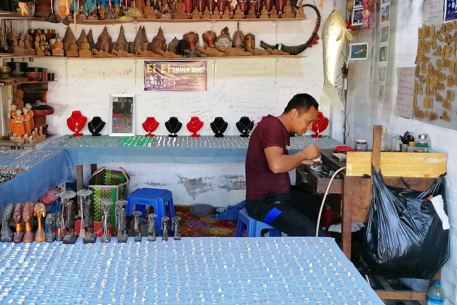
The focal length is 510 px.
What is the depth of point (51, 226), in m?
2.154
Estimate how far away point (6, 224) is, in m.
2.055
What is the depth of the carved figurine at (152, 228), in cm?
218.2
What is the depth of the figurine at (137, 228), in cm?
208.0
